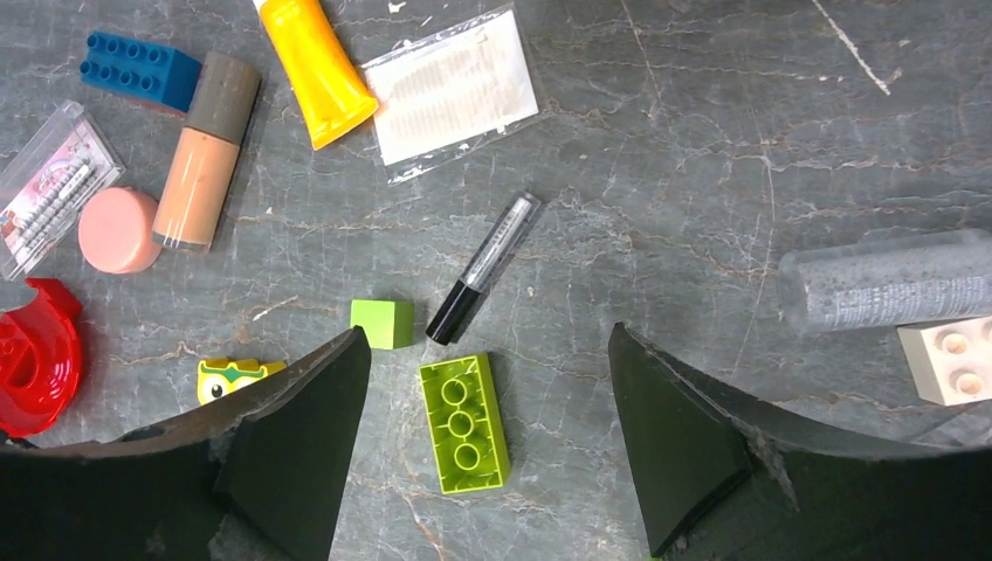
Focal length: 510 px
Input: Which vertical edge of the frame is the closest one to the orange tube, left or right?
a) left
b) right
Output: a
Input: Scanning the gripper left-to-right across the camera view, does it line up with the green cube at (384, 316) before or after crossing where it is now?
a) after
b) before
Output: b
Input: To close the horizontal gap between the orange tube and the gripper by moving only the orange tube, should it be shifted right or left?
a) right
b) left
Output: a
